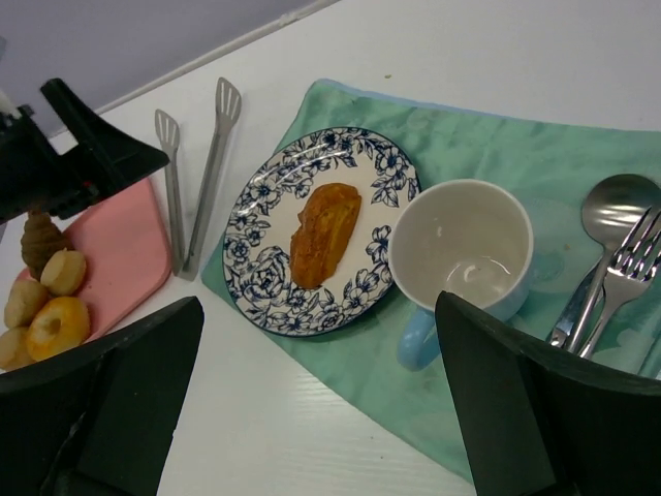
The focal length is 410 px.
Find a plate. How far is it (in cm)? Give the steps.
Pixel: (356, 157)
Opposite edges: (285, 335), (347, 128)
Apparent size = sqrt((347 - 285)**2 + (335 - 128)**2) = 216 px
Real size ~ 21.2 cm
Distance from the camera = focal length * real size / apparent size = 410 * 21.2 / 216 = 40.2 cm
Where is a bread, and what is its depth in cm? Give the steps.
Pixel: (328, 216)
Opposite edges: (304, 287), (339, 183)
Apparent size = sqrt((339 - 304)**2 + (287 - 183)**2) = 110 px
Real size ~ 10.1 cm
Distance from the camera = focal length * real size / apparent size = 410 * 10.1 / 110 = 37.6 cm
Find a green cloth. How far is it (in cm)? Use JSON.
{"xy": [549, 164], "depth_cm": 32.3}
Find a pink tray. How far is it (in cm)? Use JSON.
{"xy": [120, 237], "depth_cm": 56.8}
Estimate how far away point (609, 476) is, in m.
0.057
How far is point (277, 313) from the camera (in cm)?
38.2
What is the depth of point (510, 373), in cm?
8.2
